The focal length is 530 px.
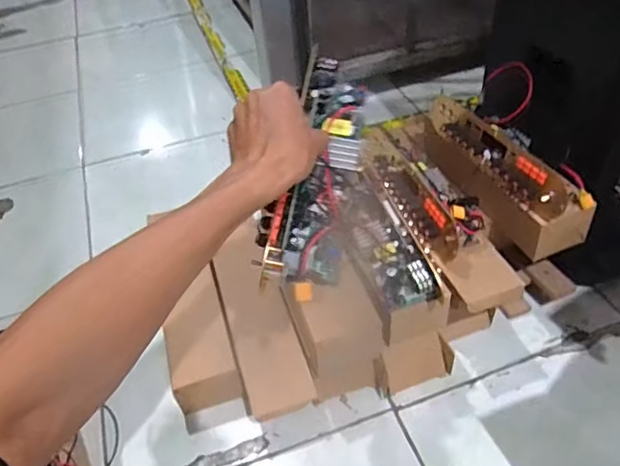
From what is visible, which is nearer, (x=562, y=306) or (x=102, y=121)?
(x=562, y=306)

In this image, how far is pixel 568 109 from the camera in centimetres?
71.5

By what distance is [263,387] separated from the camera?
0.724 m

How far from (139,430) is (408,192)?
0.522 m

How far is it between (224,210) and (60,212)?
891 millimetres

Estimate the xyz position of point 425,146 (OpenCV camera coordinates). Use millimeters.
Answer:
(208, -157, 955)

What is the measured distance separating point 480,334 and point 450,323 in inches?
1.89

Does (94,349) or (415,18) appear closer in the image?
(94,349)

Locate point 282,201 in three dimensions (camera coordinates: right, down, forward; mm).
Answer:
(-26, -29, 490)

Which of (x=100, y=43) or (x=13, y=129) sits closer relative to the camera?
(x=13, y=129)

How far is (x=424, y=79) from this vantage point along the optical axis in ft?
4.413

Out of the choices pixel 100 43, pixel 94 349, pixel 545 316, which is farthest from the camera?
pixel 100 43

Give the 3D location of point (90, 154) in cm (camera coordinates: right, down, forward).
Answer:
(-53.8, -19.2, 129.5)

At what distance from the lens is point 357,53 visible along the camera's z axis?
4.229 ft

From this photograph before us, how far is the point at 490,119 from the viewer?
0.813m

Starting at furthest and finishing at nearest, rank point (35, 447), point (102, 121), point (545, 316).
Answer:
point (102, 121), point (545, 316), point (35, 447)

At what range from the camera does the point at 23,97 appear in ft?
4.733

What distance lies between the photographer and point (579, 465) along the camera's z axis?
690 millimetres

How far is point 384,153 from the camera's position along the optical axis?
0.856 m

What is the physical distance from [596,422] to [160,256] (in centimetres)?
65.3

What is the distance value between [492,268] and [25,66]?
1.487m

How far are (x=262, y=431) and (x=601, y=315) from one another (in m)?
0.548

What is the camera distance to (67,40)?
5.463 ft
